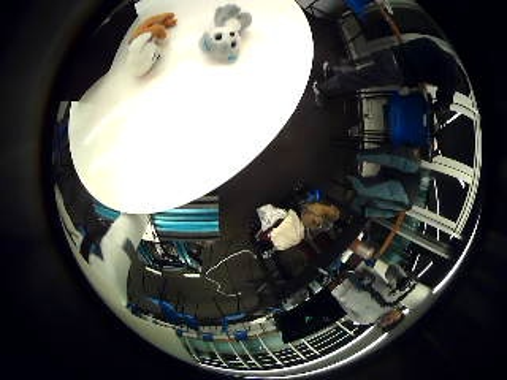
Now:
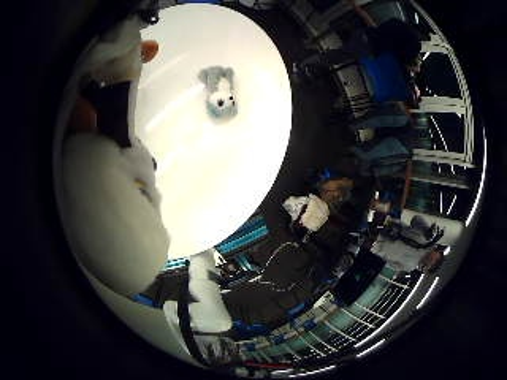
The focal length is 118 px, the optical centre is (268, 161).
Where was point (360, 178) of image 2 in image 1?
[349, 212]
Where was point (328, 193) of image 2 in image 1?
[310, 216]
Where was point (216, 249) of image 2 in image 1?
[151, 220]
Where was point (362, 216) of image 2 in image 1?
[338, 255]
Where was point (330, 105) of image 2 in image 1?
[344, 129]
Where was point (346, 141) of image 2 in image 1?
[346, 171]
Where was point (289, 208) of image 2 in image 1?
[262, 215]
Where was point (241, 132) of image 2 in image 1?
[229, 82]
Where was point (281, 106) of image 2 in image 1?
[292, 79]
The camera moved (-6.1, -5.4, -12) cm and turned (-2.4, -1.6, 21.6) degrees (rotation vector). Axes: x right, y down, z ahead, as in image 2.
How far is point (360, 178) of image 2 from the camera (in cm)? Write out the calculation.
Same point in image 1: (349, 212)
Lens distortion: too large to triangulate
Depth ≈ 91.3 cm
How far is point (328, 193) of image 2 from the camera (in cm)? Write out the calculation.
Same point in image 1: (310, 216)
Lens distortion: too large to triangulate
Depth ≈ 100.5 cm
